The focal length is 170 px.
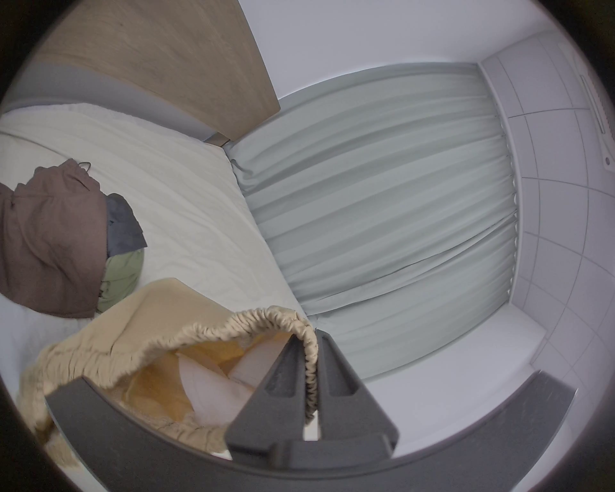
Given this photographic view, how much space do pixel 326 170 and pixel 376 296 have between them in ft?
3.520

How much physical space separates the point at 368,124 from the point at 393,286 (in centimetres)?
121.4

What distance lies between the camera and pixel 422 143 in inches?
36.24

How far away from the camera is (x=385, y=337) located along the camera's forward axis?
141.3cm

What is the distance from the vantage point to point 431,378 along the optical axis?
128.5cm

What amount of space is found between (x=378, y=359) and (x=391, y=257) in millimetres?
1181

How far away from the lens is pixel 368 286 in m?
1.264

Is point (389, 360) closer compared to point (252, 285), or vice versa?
point (252, 285)

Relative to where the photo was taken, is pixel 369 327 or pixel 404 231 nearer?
pixel 404 231

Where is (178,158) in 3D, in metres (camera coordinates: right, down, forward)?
(-0.525, -0.359, 0.522)

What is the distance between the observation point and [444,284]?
4.049ft

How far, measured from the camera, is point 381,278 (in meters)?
1.257

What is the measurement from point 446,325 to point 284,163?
2.216 meters

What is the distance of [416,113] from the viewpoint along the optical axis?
2.759 feet

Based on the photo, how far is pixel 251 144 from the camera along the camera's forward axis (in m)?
0.945

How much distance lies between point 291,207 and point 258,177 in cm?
31.0

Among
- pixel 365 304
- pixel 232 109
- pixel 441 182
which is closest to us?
pixel 232 109

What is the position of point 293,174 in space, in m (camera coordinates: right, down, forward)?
(-0.091, -0.482, 1.060)

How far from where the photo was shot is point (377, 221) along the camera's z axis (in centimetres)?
113.1

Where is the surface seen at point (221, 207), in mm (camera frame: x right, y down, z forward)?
(-427, -194, 761)

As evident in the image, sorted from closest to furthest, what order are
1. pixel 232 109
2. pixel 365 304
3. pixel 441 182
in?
pixel 232 109
pixel 441 182
pixel 365 304

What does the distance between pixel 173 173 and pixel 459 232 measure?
1.947 m

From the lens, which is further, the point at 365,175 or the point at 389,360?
the point at 389,360
